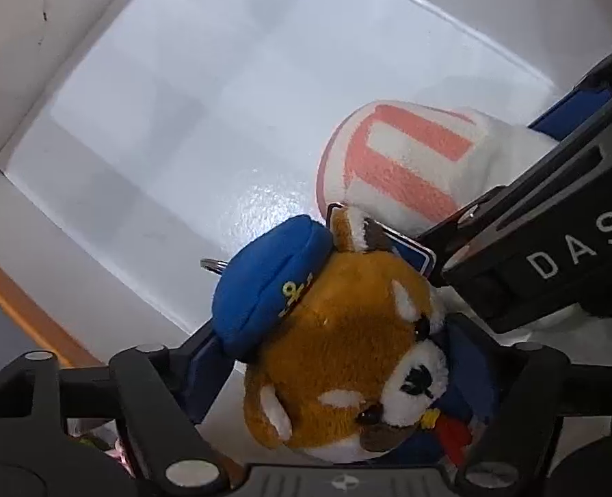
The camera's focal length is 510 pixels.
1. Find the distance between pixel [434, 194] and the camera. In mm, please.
156 millimetres, roughly.
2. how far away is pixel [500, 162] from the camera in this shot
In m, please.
Looks like 0.151 metres.
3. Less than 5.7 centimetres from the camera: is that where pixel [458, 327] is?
no
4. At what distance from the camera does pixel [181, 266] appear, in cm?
Close to 22.2 centimetres.
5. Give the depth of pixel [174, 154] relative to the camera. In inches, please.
9.0 inches, roughly.
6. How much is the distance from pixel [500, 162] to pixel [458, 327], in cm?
Around 6.0 centimetres.
